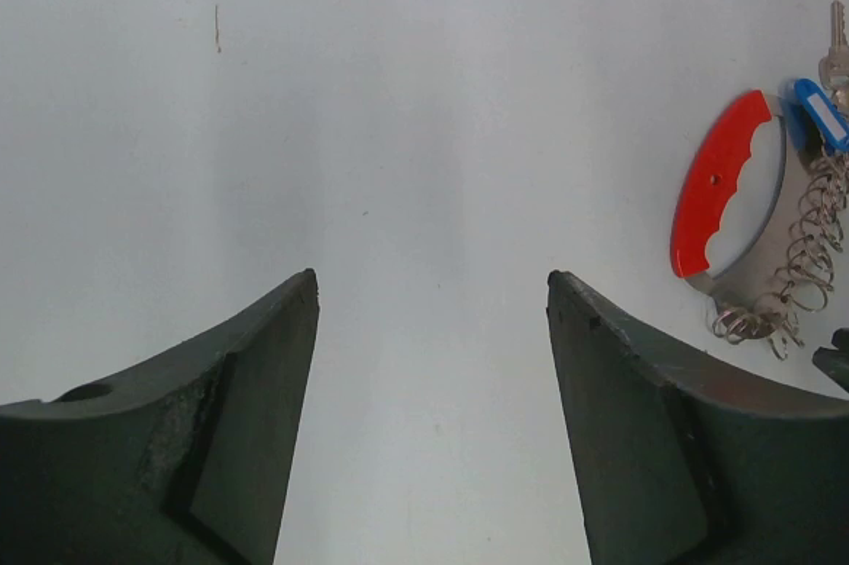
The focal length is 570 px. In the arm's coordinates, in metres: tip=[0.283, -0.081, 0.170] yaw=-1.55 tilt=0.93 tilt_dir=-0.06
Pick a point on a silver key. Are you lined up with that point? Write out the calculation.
Silver key: at (838, 69)
Spot straight below the gripper: (403, 264)
Error right in the image ≈ 0.262 m
Error up in the image ≈ 0.114 m
Image right, in the arm's axes = (cos(yaw), sin(yaw)) = (cos(-1.55), sin(-1.55)) = (0.021, -1.000)
Image up, in the arm's axes = (-sin(yaw), cos(yaw)) = (1.000, 0.021)
Move = error right × image right + error up × image up = 0.262 × (0.021, -1.000) + 0.114 × (1.000, 0.021) = (0.120, -0.260) m
New position = tip + move = (0.283, -0.081) + (0.120, -0.260) = (0.403, -0.341) m
Distance to move = √(0.120² + (-0.260)²) = 0.286 m
Lined up (within 0.02 m)? 0.286 ≥ 0.02, so no
